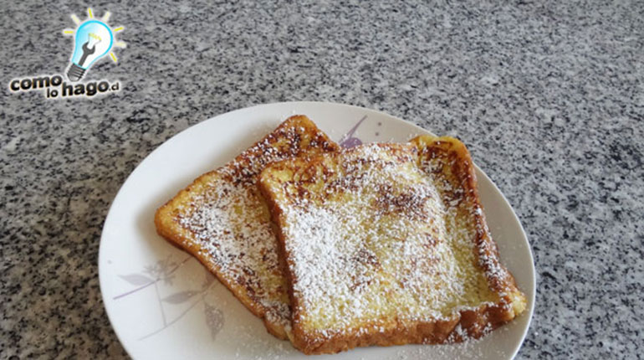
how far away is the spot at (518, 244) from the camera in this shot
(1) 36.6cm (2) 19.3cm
1

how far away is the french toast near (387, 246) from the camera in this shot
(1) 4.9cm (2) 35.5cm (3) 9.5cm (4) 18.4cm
2

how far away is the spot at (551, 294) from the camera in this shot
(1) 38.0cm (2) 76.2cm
1

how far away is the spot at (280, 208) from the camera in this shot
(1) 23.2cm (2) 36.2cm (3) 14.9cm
2

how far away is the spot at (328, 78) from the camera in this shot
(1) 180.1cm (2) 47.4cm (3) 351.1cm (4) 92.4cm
2

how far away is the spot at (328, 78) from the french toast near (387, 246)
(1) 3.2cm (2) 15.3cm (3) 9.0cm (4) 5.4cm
2

